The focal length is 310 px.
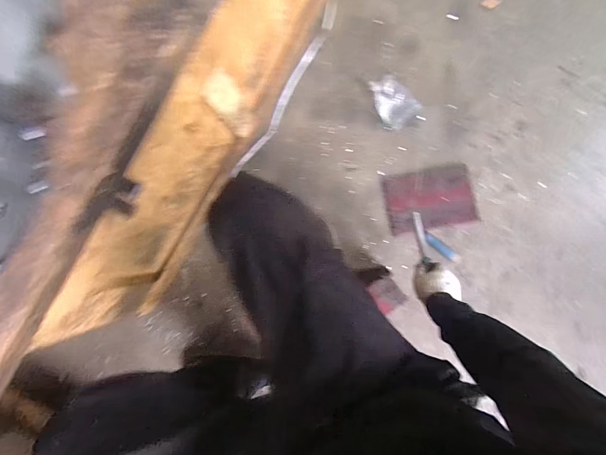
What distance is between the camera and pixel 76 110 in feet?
1.192

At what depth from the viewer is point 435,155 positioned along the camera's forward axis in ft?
2.594

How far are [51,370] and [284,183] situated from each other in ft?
2.555

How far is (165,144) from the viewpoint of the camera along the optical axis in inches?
22.16

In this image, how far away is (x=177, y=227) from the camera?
2.520 ft

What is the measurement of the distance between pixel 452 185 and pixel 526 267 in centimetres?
27.4

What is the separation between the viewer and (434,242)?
781mm

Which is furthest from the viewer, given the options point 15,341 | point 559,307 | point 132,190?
point 559,307

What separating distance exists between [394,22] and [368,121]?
11.23 inches

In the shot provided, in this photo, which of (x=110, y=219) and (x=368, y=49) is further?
(x=368, y=49)

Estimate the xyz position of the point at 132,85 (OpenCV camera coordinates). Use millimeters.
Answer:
(-196, -164, 363)

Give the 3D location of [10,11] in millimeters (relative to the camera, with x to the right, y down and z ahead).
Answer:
(-235, -174, 257)

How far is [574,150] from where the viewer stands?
76.4cm

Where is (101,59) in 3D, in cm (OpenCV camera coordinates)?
(-23.5, -19.6, 36.9)

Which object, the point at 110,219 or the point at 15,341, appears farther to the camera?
the point at 110,219

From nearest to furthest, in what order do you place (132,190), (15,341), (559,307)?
(15,341)
(132,190)
(559,307)

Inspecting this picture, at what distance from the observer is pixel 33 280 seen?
371 mm

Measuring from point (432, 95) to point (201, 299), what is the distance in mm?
832

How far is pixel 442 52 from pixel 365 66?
0.202 m

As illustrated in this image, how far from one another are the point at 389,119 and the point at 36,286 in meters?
0.786

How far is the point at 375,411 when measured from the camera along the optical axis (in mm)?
345

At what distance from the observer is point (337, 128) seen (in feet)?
2.747
